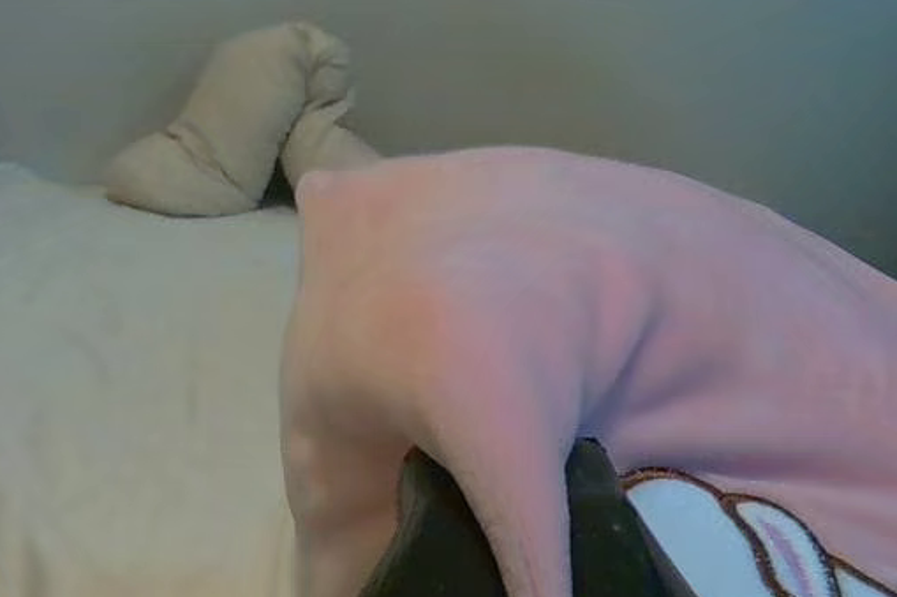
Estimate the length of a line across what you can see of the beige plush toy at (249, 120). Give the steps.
True size ≈ 41.4 cm
Opposite edges: (106, 178), (350, 81)
Size in the image = √((350 - 106)² + (178 - 81)²) = 263 px
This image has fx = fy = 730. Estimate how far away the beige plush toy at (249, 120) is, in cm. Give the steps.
Depth = focal length × true size / size in the image = 730 × 41.4 / 263 = 114.9 cm
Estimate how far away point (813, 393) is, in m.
0.136
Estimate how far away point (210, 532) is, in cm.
45.6
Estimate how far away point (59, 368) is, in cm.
61.5
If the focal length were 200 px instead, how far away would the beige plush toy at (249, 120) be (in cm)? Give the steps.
Depth = focal length × true size / size in the image = 200 × 41.4 / 263 = 31.5 cm
